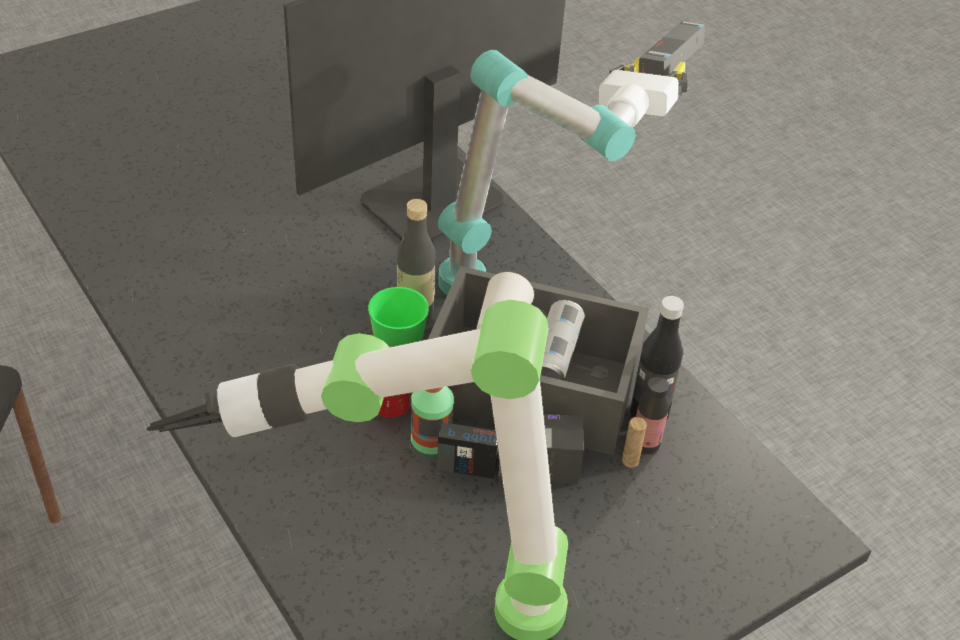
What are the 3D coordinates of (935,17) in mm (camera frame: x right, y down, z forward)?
(1617, -1074, 4467)

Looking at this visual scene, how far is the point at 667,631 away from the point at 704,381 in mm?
1549

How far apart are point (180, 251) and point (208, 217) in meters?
0.097

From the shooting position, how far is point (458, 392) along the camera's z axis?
1864mm

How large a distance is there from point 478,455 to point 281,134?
0.890m

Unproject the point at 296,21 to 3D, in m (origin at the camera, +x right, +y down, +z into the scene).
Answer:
(-0.265, -0.431, 1.815)

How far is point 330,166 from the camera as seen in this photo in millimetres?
2036

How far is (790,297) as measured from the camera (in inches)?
133.33

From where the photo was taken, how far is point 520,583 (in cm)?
155.6

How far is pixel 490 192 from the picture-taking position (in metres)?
2.276

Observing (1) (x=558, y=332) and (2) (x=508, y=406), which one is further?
(1) (x=558, y=332)

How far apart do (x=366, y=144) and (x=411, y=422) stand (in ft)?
1.636

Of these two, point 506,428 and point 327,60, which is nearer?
point 506,428

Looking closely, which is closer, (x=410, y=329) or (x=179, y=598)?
(x=410, y=329)

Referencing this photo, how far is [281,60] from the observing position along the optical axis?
2.564m

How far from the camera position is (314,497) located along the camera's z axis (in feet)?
5.853

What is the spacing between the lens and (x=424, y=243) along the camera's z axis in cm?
192.9
